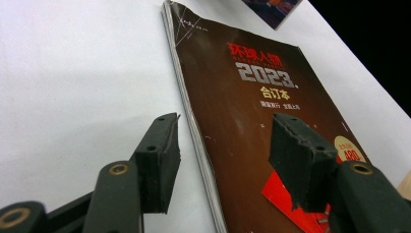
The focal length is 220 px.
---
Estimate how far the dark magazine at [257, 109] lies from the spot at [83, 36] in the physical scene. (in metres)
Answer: 0.147 m
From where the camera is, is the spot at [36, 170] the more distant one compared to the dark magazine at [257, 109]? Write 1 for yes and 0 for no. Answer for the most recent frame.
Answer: 0
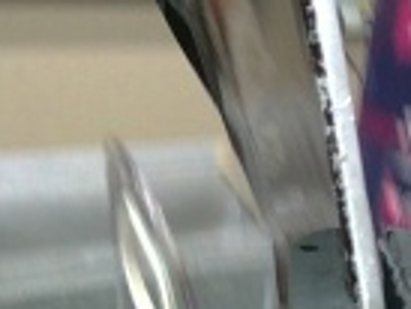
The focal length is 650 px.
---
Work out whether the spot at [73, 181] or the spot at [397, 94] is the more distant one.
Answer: the spot at [73, 181]
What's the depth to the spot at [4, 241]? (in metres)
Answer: 1.804 m
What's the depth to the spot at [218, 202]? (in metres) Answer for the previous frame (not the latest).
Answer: 0.127 m
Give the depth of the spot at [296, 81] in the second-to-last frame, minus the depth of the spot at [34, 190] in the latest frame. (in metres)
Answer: -1.828 m
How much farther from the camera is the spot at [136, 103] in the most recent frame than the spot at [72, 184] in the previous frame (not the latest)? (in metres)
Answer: 1.428 m
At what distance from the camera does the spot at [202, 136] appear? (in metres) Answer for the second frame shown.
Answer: 1.611 m
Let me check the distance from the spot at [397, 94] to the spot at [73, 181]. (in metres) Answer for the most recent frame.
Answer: 1.941 m
